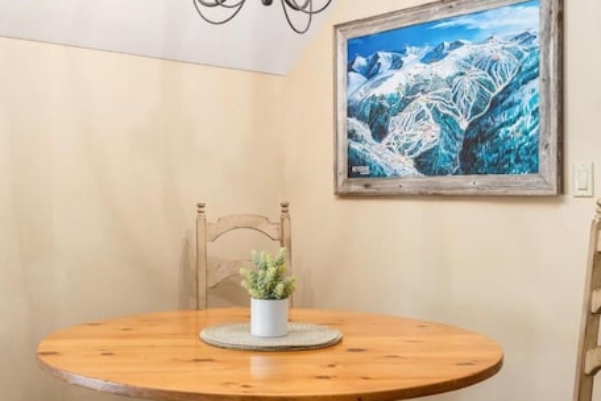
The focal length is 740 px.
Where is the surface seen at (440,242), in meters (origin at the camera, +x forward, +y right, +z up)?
(2.81, 0.53, -0.16)

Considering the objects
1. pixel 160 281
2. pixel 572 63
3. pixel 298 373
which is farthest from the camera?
pixel 160 281

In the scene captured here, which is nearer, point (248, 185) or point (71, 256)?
point (71, 256)

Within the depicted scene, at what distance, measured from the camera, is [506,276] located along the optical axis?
261cm

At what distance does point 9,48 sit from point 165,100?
2.18 ft

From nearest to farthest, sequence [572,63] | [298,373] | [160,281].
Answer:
[298,373], [572,63], [160,281]

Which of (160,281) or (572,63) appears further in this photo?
(160,281)

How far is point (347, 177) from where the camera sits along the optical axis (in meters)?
3.12

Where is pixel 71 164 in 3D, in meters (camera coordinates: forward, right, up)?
(2.68, -0.84, 0.13)

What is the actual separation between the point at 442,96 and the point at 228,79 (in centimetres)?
96

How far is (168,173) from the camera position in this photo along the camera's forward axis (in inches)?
117

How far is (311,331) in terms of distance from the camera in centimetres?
202

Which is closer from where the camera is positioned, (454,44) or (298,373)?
(298,373)

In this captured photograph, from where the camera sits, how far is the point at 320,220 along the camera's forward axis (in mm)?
3261

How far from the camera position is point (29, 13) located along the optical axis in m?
2.50

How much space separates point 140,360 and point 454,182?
4.76 feet

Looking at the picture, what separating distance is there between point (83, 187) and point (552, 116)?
1665 mm

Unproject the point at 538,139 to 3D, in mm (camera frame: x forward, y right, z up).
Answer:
(2475, 784, 203)

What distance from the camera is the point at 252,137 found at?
10.8 feet

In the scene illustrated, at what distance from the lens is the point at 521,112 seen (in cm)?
252

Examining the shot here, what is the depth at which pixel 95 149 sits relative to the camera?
2.75 metres

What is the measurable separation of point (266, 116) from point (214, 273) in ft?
2.78

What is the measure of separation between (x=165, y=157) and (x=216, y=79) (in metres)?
0.43
